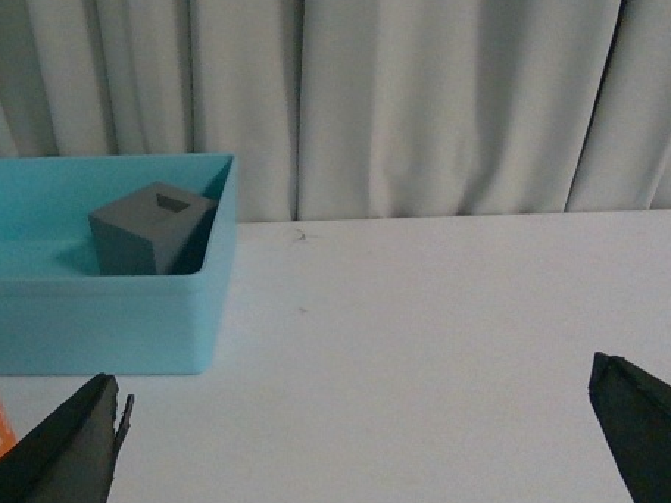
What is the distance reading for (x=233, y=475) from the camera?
0.395 m

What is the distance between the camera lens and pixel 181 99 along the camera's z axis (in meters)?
0.607

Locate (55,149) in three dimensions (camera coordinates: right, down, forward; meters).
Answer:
(-0.318, -0.116, 0.638)

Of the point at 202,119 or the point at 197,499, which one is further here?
the point at 202,119

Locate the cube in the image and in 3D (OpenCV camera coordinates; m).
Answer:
(155,230), at (-0.161, -0.019, 0.511)

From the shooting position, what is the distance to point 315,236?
0.681 m

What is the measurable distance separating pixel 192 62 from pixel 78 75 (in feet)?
0.384

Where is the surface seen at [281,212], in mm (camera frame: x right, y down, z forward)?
(-65, -47, 702)

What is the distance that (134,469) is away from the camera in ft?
1.296

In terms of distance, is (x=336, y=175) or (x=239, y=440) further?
(x=336, y=175)

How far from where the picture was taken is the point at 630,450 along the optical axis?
95 mm

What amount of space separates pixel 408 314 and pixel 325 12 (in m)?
0.296

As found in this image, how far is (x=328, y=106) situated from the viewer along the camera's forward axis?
61.4 cm

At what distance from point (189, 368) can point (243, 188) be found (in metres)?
0.269

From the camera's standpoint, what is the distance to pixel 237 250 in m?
0.647

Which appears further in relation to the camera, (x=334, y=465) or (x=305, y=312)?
(x=305, y=312)

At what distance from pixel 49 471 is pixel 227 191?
0.484 meters

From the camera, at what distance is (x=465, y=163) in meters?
0.700

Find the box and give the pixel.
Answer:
[18, 314]
